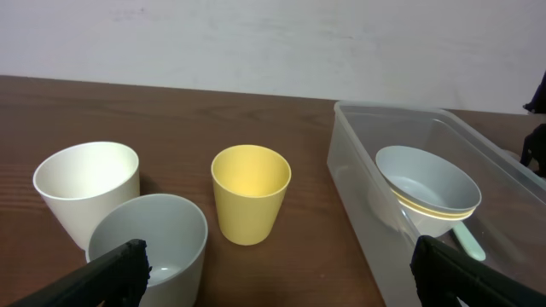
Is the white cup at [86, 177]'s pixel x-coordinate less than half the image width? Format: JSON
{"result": "yes"}
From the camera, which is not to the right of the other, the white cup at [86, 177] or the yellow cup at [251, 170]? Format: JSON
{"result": "the white cup"}
